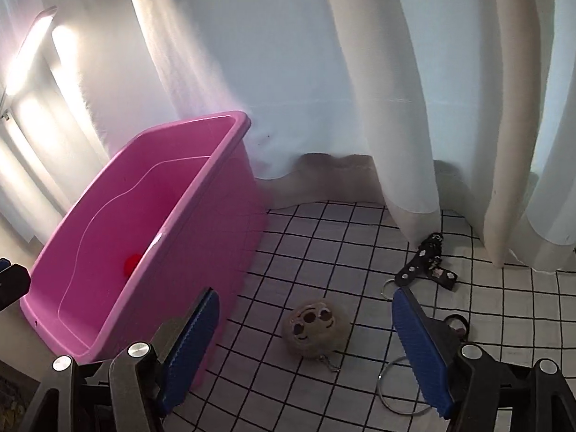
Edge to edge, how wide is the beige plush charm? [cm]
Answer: 7.0 centimeters.
